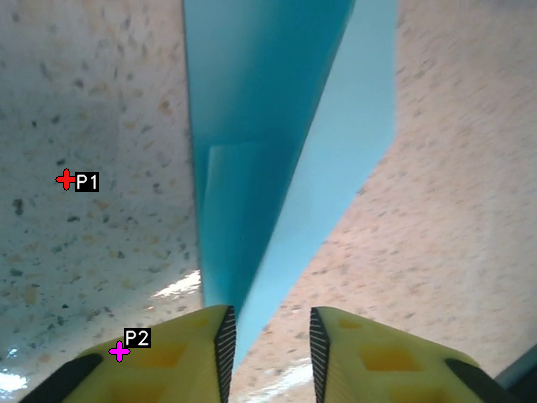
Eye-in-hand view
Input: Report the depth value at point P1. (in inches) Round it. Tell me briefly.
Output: Roughly 3 in.
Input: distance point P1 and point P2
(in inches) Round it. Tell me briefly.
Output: Close to 2 in.
